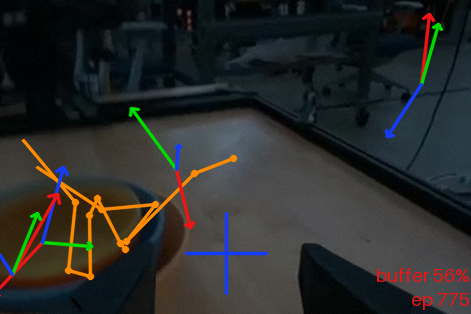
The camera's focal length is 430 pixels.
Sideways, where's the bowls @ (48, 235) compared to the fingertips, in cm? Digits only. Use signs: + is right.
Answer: -11.3
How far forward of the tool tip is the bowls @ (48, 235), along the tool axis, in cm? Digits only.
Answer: 20.0
